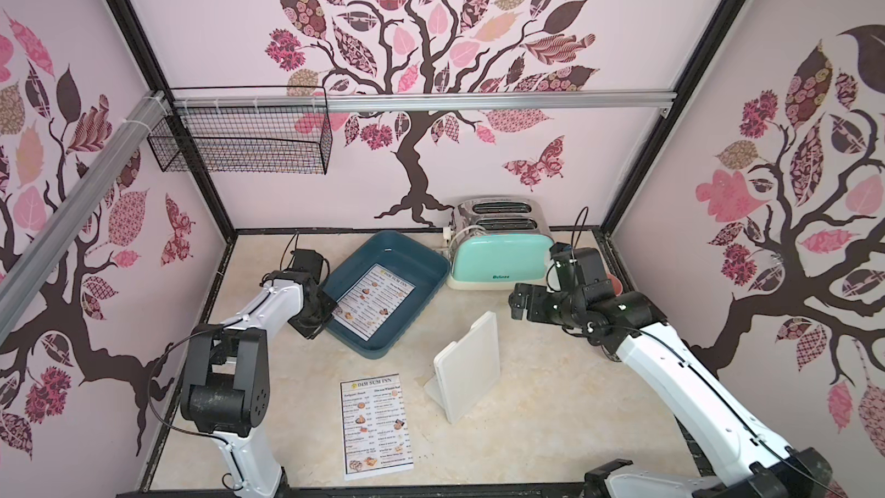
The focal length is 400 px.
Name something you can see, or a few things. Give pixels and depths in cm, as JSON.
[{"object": "old Dim Sum Inn menu", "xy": [374, 421], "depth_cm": 87.1}, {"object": "clear acrylic menu holder", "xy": [466, 370], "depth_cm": 75.5}, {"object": "black wire basket", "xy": [239, 132], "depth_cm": 96.7}]
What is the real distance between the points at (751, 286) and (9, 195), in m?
1.263
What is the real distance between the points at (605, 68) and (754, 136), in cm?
33.4
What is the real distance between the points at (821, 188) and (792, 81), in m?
0.201
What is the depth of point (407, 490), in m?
0.784
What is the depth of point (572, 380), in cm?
92.9
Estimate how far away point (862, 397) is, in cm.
59.2
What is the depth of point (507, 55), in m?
0.887
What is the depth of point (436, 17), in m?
0.825
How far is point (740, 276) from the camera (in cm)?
80.2
